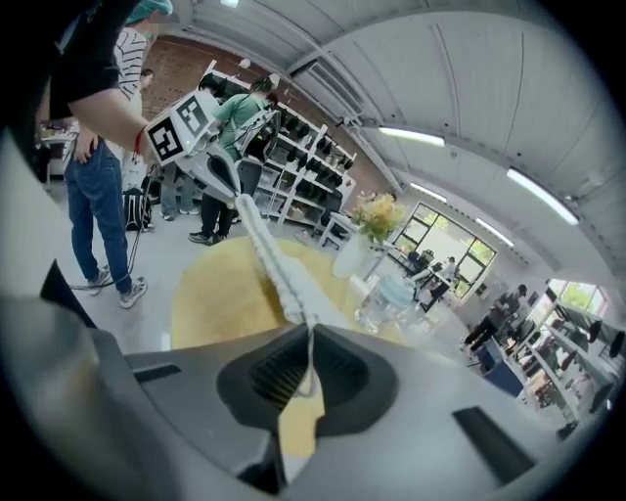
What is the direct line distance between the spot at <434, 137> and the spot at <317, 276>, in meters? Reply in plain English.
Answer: Straight-line distance, the spot at <434, 137> to the spot at <317, 276>: 2.719 m.
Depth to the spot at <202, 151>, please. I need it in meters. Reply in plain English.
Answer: Measured from the camera, the spot at <202, 151> is 0.177 m away.
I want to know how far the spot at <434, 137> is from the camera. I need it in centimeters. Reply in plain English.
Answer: From where the picture was taken, the spot at <434, 137> is about 150.9 cm away.
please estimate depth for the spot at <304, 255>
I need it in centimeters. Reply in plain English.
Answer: The camera is separated from the spot at <304, 255> by 54.9 cm.
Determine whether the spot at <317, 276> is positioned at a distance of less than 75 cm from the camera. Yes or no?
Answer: Yes
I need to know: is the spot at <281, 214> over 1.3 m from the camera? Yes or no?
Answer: Yes
